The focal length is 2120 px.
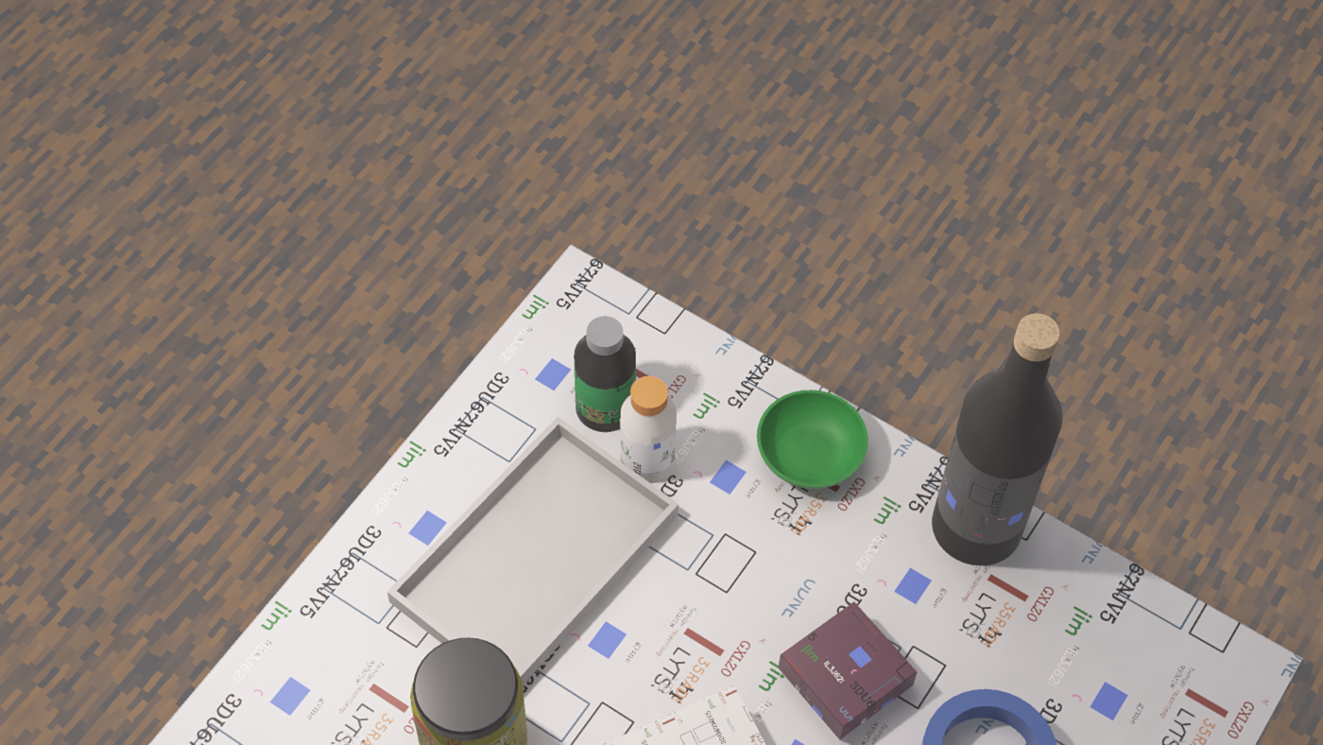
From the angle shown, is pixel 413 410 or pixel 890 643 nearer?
pixel 890 643

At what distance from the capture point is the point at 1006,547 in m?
1.730

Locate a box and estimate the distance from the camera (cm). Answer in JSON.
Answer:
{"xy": [847, 670], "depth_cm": 166.6}

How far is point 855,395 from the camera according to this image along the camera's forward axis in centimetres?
276.0

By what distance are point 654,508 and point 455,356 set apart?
105.5 centimetres

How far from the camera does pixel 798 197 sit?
115.17 inches

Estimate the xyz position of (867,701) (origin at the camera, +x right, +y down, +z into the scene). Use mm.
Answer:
(161, 257, 1653)

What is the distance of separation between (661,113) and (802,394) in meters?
1.263

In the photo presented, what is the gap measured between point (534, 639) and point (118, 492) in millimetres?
1128

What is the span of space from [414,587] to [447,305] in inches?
44.53

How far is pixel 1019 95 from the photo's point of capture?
9.927ft

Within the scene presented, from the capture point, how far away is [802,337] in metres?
2.806

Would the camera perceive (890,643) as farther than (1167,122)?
No

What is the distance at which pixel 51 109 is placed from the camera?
2.981m

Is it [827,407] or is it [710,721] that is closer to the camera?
[710,721]

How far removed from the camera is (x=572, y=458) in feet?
5.874

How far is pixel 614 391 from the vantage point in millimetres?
1752

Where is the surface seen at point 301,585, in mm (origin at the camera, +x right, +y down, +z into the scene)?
(-294, 174, 1727)

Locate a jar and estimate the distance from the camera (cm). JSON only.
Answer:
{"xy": [468, 696], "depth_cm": 155.9}
